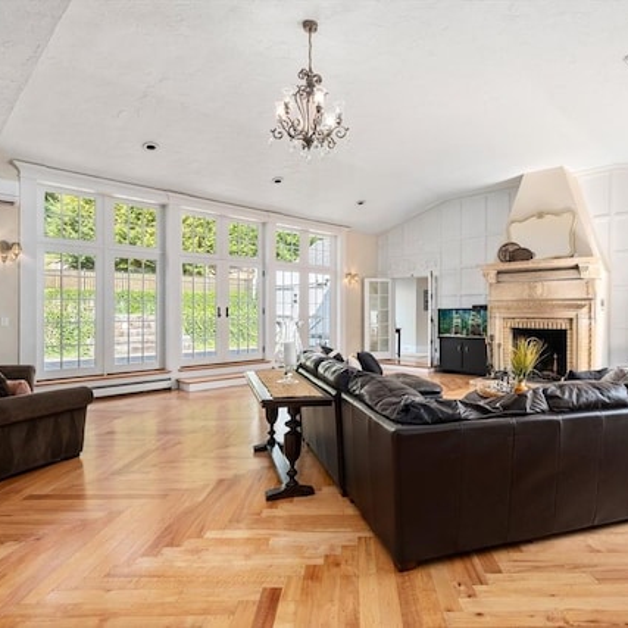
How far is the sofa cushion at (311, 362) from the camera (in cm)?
398.5
